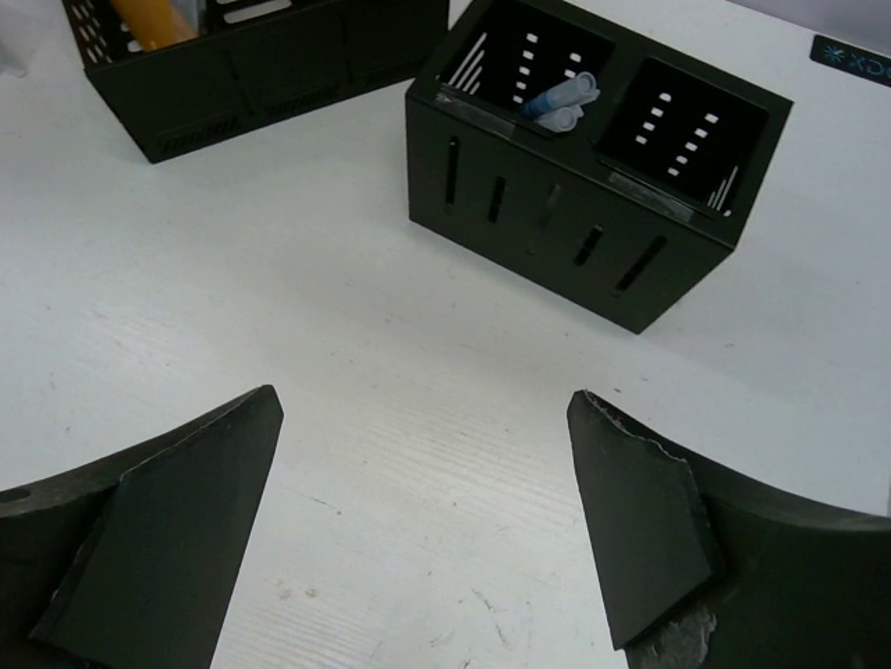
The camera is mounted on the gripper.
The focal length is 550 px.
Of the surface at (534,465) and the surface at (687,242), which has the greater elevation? surface at (687,242)
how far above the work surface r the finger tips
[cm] 21.3
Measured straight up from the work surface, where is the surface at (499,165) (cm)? 10.7
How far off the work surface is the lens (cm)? 36.0
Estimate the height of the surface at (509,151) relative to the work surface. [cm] 12.2
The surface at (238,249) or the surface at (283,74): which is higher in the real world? surface at (283,74)
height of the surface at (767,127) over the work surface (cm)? 13.1
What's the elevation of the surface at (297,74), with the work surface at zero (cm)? 4.5
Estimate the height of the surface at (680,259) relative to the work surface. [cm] 10.3
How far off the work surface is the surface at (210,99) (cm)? 5.0
